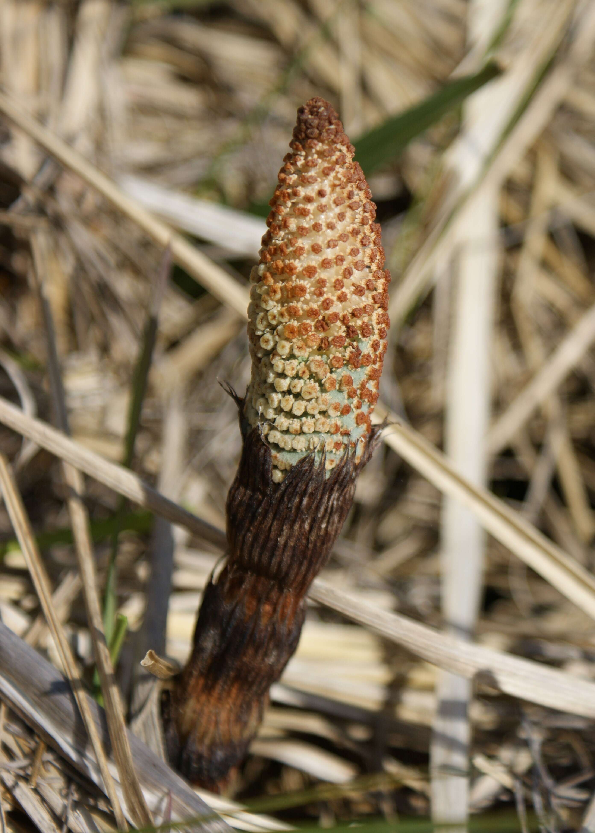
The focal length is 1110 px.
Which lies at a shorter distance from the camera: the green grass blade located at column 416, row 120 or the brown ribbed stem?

the brown ribbed stem

